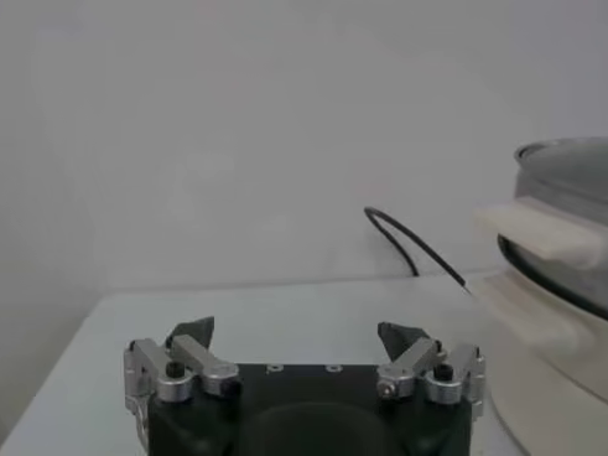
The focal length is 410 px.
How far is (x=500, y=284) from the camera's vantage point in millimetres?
320

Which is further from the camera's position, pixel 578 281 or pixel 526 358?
pixel 526 358

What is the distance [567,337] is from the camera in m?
0.263

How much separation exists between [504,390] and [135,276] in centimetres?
44.8

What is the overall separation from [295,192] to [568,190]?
13.09 inches

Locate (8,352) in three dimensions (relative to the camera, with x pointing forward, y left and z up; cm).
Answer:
(54.1, 41.8, -17.6)

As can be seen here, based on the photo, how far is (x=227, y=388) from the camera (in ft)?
0.476

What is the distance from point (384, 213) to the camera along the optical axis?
1.772 ft

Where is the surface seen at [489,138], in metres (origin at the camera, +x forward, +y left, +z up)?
(0.553, -0.244, 0.118)

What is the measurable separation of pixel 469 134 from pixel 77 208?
1.705 feet

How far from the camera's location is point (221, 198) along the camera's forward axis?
53.2cm

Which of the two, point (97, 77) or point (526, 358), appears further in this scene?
point (97, 77)

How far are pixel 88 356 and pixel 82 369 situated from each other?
0.023 meters

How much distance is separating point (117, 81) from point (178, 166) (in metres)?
0.121

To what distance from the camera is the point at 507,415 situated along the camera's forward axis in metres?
0.348

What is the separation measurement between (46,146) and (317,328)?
39.6 cm

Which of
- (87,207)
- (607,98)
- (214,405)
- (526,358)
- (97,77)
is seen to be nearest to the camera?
(214,405)

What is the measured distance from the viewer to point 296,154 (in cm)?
52.9

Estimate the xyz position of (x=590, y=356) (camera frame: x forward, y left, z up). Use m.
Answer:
(0.266, -0.179, -0.080)

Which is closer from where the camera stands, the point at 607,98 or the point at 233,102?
the point at 233,102

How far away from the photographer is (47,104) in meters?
0.458

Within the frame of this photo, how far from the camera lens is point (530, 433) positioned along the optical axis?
320 millimetres

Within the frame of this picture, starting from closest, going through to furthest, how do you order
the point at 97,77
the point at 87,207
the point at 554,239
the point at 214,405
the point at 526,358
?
the point at 214,405 < the point at 554,239 < the point at 526,358 < the point at 97,77 < the point at 87,207
